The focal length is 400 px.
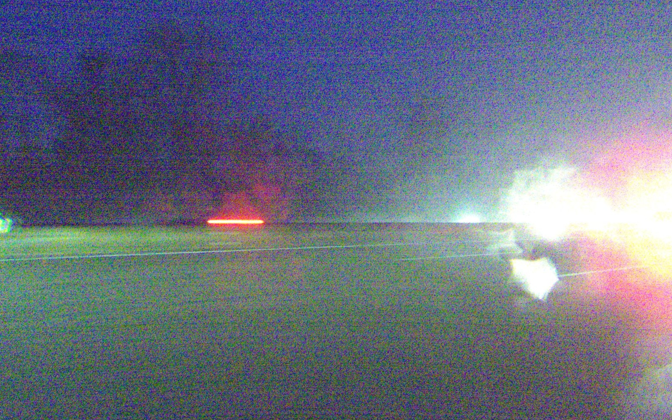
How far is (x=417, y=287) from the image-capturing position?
24.6ft

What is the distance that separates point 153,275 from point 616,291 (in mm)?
8979

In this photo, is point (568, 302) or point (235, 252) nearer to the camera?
point (568, 302)

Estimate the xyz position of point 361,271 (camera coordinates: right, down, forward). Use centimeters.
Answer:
(58, 137, 925)

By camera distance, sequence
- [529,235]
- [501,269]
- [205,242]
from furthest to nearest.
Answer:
[529,235] > [205,242] > [501,269]

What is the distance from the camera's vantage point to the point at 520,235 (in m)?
22.3

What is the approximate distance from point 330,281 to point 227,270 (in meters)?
2.44

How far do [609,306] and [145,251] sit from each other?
11493 mm

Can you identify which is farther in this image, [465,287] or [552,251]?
[552,251]

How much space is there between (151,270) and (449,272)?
669 centimetres

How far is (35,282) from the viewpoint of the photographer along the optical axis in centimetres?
716

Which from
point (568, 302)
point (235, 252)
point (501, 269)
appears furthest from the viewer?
point (235, 252)

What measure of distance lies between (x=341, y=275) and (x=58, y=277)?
564cm

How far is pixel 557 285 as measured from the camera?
313 inches

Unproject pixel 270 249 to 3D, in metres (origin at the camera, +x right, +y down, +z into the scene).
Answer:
(-2.15, 1.23, 12.93)

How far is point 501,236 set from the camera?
21508 mm

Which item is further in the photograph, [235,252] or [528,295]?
[235,252]

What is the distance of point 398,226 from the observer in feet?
60.1

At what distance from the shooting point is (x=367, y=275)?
8.57 meters

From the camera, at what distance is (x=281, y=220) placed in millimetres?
18311

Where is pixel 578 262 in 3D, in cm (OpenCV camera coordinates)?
(694, 144, 1162)

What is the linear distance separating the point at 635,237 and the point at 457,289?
14.5 m

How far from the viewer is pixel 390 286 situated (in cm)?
745
